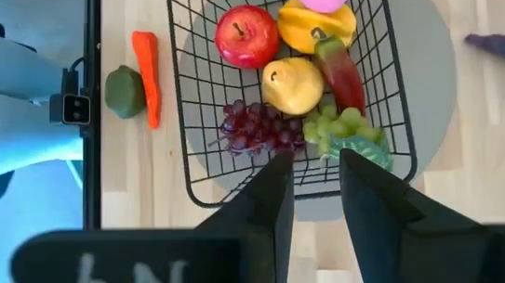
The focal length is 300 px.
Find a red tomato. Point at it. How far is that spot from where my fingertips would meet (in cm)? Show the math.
Where the fingertips would meet: pixel (310, 164), depth ~ 10.9 cm
Red tomato: pixel (247, 34), depth ~ 35.8 cm
Forward = object depth - fingertip depth = 35.8 - 10.9 = 24.9 cm
Right of the fingertips ~ -5.1 cm
Down from the fingertips ~ -11.3 cm
Straight-line distance = sqrt(forward**2 + right**2 + down**2) = sqrt(24.9**2 + (-5.1)**2 + (-11.3)**2) = 27.8 cm
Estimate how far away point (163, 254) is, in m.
0.034
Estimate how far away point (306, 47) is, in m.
0.367
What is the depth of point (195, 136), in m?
0.438
